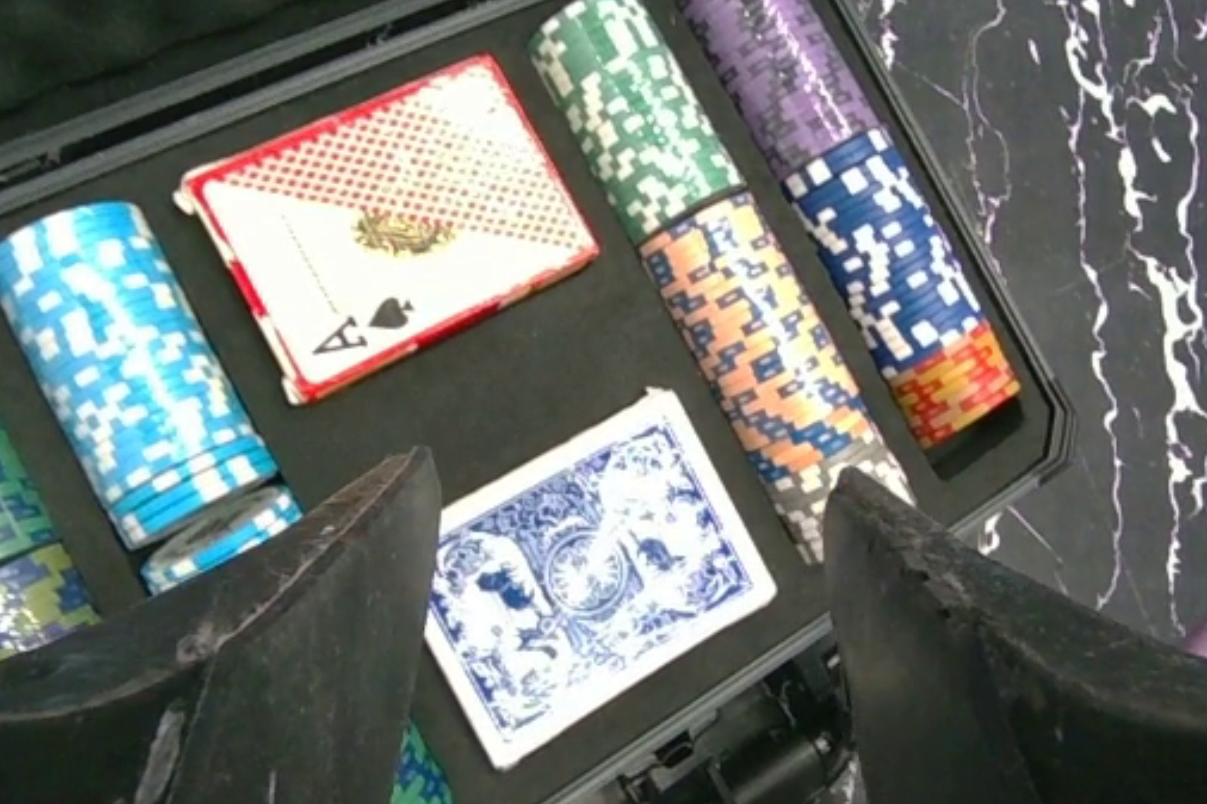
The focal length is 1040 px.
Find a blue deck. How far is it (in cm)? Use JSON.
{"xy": [602, 578], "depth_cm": 27.6}
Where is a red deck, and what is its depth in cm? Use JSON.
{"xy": [390, 218], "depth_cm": 27.4}
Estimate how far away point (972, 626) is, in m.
0.086
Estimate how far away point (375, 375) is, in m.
0.274
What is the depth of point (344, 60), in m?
0.286
